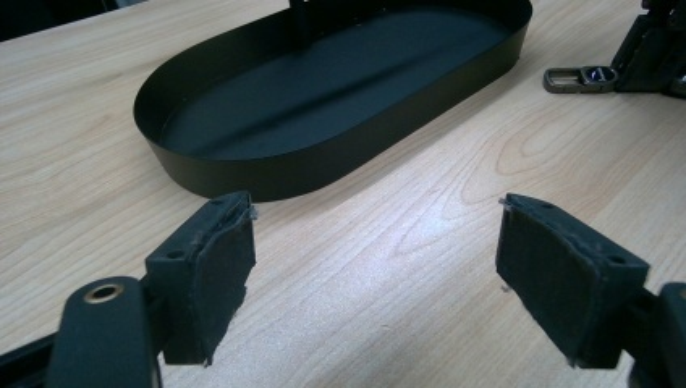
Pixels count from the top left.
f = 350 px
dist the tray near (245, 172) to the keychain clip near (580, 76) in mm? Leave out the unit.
222
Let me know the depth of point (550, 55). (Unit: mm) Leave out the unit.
263
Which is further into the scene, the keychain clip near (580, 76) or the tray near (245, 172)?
keychain clip
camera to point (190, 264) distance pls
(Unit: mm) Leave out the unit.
66
